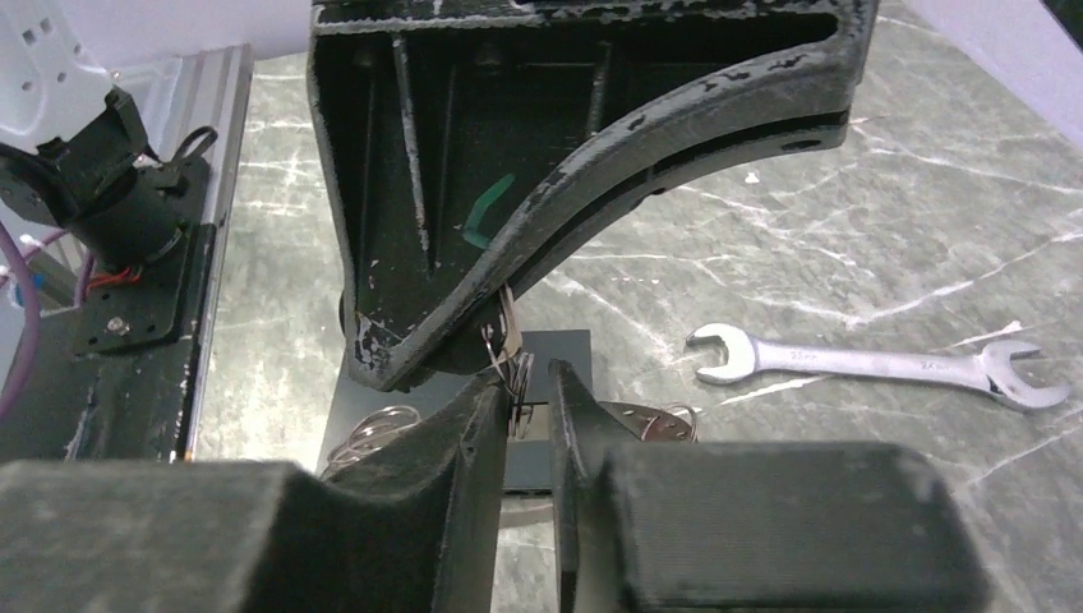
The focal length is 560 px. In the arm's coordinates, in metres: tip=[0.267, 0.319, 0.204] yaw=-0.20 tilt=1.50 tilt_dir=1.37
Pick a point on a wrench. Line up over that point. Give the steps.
Wrench: pixel (982, 370)
Where the gripper would land: (530, 373)
Error right in the image ≈ 0.265 m
Error up in the image ≈ 0.094 m
Image right, in the arm's axes = (cos(yaw), sin(yaw)) = (cos(-0.20), sin(-0.20)) = (0.980, -0.199)
Image up, in the arm's axes = (-sin(yaw), cos(yaw)) = (0.199, 0.980)
Move = error right × image right + error up × image up = 0.265 × (0.980, -0.199) + 0.094 × (0.199, 0.980) = (0.278, 0.039) m
New position = tip + move = (0.267, 0.319) + (0.278, 0.039) = (0.545, 0.358) m
Length of the move = √(0.278² + 0.039²) = 0.281 m
Lined up to begin with (within 0.02 m)? 0.281 ≥ 0.02, so no
